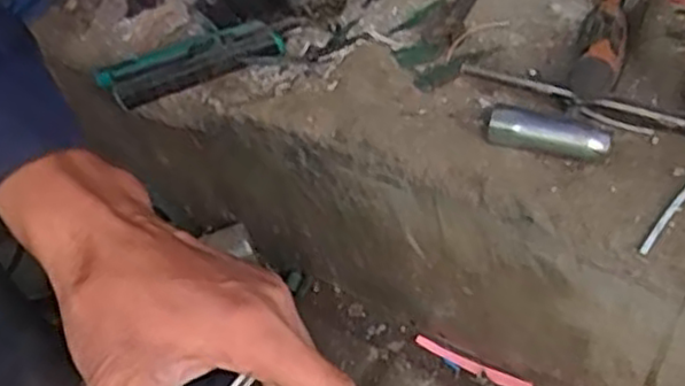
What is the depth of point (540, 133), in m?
0.434
